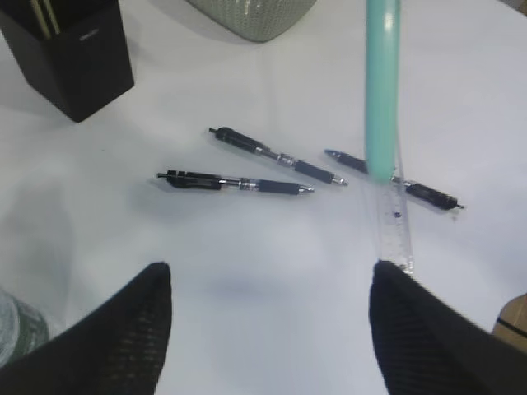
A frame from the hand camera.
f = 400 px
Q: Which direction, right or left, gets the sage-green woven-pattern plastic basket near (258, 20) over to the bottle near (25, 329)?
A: left
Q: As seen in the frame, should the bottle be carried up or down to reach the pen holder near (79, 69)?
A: up
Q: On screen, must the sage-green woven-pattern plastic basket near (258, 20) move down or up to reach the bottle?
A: down
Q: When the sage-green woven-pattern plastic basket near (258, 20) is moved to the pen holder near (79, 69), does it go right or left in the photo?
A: left
